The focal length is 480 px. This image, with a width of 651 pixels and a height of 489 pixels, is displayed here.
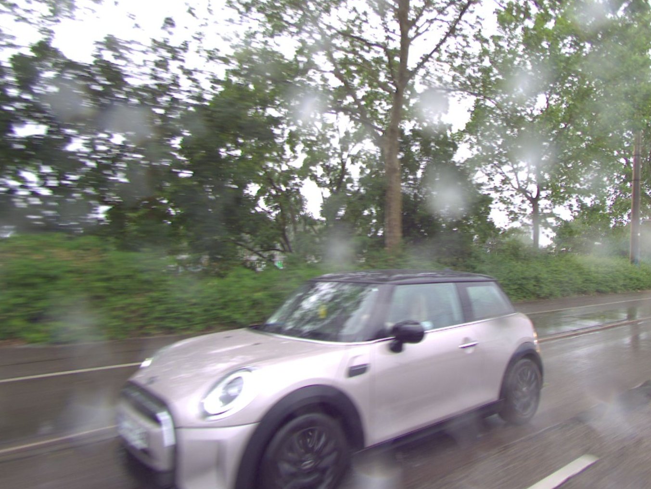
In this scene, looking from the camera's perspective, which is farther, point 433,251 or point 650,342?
point 433,251

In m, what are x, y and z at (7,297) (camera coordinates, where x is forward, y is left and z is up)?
(7.78, 4.80, -0.78)

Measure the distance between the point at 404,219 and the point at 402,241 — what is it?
2.18m

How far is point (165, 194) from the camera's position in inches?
461

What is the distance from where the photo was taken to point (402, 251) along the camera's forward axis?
13.7 meters

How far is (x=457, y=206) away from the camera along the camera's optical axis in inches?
579

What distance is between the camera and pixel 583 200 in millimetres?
18327

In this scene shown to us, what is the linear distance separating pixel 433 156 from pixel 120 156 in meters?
9.48

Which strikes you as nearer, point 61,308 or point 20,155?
point 61,308

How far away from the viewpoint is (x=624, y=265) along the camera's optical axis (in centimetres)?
2236

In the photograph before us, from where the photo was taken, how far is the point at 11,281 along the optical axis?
789 cm

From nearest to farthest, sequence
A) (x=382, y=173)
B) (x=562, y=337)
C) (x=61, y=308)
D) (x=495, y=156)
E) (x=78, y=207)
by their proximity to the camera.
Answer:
1. (x=61, y=308)
2. (x=562, y=337)
3. (x=78, y=207)
4. (x=382, y=173)
5. (x=495, y=156)

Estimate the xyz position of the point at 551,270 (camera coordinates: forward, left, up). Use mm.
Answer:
(17563, -8676, -967)

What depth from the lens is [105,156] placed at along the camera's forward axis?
1060cm

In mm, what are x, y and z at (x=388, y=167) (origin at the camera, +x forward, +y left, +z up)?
(14313, -1941, 2227)

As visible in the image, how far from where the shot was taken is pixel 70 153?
33.2 feet

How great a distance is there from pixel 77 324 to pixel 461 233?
1131 centimetres

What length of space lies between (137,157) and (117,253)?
1.74 m

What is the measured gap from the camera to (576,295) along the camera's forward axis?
58.2 feet

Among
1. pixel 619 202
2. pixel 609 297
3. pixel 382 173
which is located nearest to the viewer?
pixel 382 173

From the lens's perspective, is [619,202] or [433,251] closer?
[433,251]

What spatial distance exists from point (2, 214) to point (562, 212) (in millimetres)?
19530

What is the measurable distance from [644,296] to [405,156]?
11.8 m
